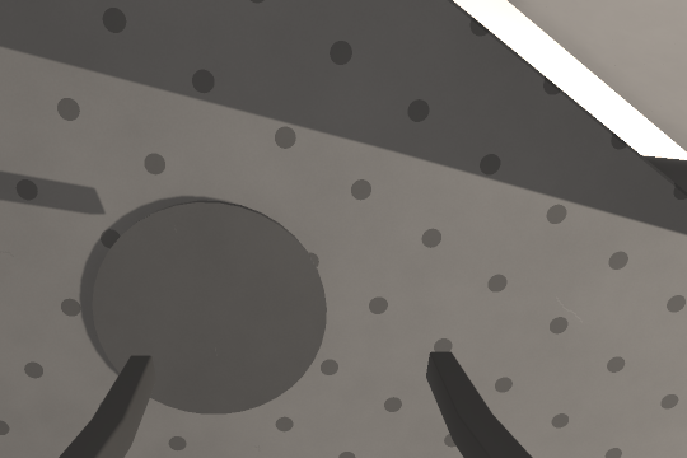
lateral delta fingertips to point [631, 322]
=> 161mm right
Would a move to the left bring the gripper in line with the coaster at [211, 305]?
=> yes
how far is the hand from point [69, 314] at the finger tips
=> approx. 121mm
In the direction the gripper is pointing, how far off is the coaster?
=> approx. 61mm
